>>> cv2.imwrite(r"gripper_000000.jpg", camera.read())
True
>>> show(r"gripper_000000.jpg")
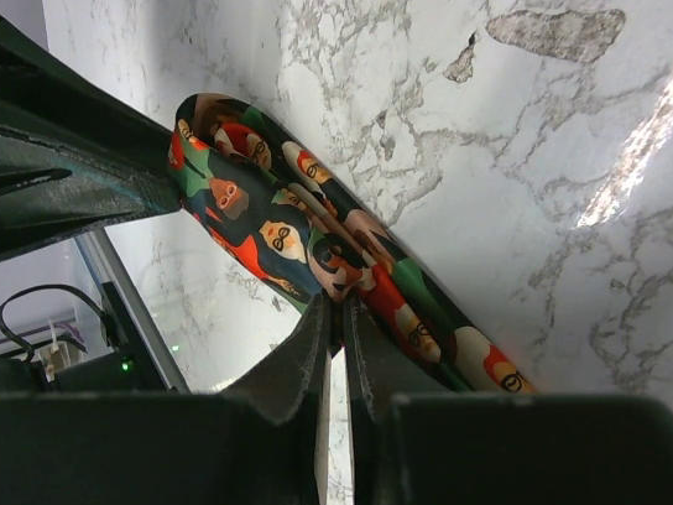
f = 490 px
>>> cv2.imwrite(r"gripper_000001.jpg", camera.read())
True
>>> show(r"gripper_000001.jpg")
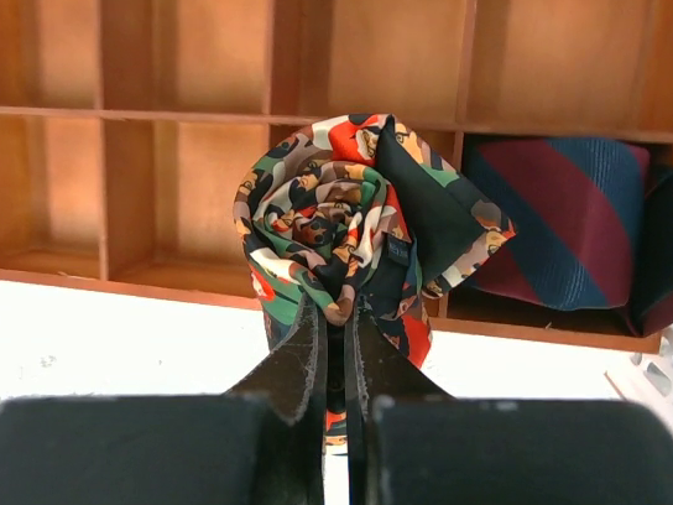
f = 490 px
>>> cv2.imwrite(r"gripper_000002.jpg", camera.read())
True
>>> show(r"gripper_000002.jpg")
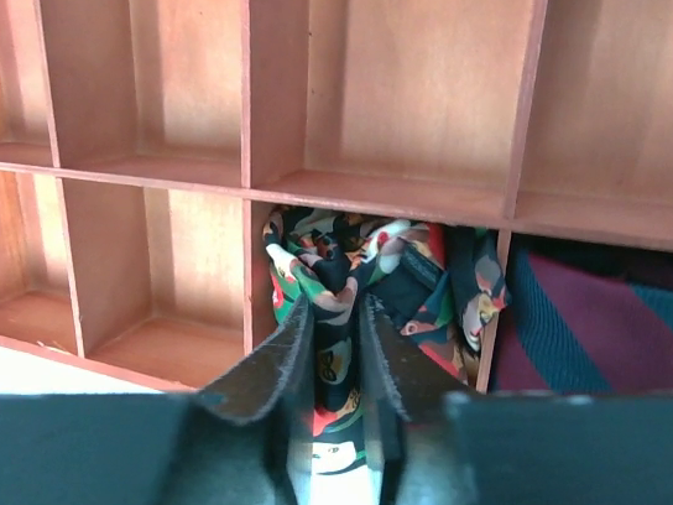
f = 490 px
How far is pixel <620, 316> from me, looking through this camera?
Around 4.4 in.

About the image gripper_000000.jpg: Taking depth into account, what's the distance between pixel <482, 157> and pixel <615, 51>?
Approximately 1.3 in.

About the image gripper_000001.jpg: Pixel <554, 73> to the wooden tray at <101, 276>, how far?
I get 9.7 in.

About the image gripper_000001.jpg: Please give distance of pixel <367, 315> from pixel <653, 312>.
Close to 5.1 in.

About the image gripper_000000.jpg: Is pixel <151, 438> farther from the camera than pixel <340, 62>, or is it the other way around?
Pixel <340, 62> sits farther back.

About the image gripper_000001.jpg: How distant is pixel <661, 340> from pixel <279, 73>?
About 8.0 in.

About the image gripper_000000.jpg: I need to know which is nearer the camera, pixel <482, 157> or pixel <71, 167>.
Pretty sure it's pixel <482, 157>.

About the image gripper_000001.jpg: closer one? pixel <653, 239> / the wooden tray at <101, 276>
Pixel <653, 239>, it seems.

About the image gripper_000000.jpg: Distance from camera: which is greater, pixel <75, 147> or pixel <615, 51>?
Probably pixel <75, 147>.

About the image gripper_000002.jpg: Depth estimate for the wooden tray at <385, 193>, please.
The depth is 6.4 in.

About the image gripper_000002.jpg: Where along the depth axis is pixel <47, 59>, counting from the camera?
Around 6.9 in.

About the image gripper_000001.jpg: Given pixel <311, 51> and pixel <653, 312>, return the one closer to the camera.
Pretty sure it's pixel <653, 312>.

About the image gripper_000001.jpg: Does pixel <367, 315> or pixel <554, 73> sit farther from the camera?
Pixel <554, 73>.

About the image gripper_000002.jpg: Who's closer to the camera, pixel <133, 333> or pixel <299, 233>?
Pixel <299, 233>, it seems.

